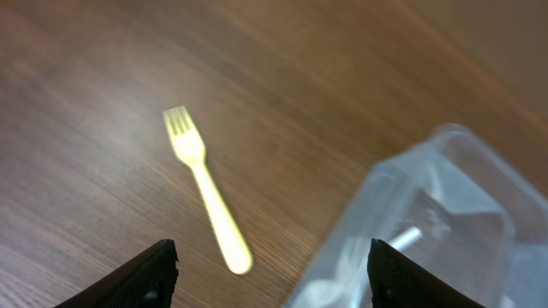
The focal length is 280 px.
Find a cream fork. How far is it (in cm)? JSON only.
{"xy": [189, 146], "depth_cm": 25.9}
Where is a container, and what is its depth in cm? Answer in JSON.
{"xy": [443, 201], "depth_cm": 30.0}
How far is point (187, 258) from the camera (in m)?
0.240
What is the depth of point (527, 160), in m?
0.371
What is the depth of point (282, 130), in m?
0.291
